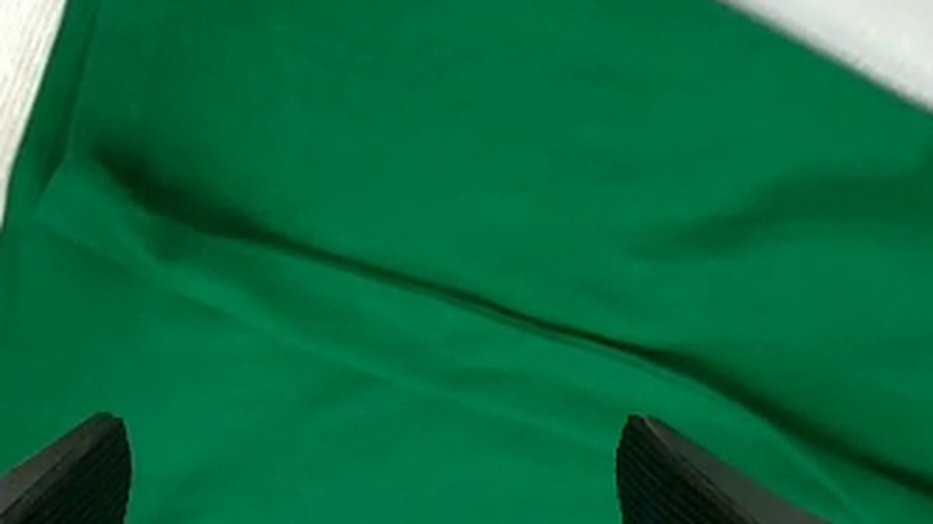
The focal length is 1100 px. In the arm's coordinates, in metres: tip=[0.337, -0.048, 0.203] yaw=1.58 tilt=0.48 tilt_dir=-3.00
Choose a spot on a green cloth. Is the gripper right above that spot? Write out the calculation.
Green cloth: pixel (407, 191)
Where the gripper would land: (417, 122)
Offset right in the image ≈ -0.002 m
Offset up in the image ≈ -0.021 m
Image right, in the arm's axes = (cos(yaw), sin(yaw)) = (cos(1.58), sin(1.58)) = (-0.009, 1.000)
Image up, in the arm's axes = (-sin(yaw), cos(yaw)) = (-1.000, -0.009)
Move = offset right × image right + offset up × image up = -0.002 × (-0.009, 1.000) + (-0.021) × (-1.000, -0.009) = (0.021, -0.002) m
New position = tip + move = (0.337, -0.048) + (0.021, -0.002) = (0.358, -0.050) m
Length of the move = √(0.021² + (-0.002)²) = 0.021 m
Lined up (within 0.02 m)? 0.021 ≥ 0.02, so no
